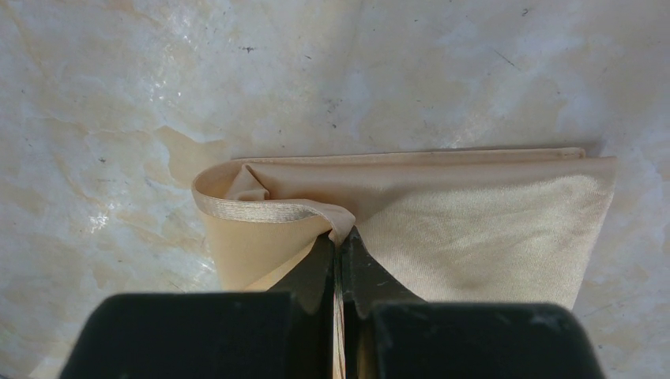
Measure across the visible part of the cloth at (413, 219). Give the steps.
Real size: about 18.1 cm
Edges: (198, 208), (599, 229)
Size in the image = sqrt((599 - 198)^2 + (229 - 208)^2) = 402 px
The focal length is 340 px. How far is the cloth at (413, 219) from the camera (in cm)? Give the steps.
Depth = focal length * real size / size in the image = 340 * 18.1 / 402 = 15.3 cm
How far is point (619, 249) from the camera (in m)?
0.161
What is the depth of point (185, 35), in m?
0.130
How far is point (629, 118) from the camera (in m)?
0.133
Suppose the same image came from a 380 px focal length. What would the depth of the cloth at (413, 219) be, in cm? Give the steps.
Depth = focal length * real size / size in the image = 380 * 18.1 / 402 = 17.1 cm
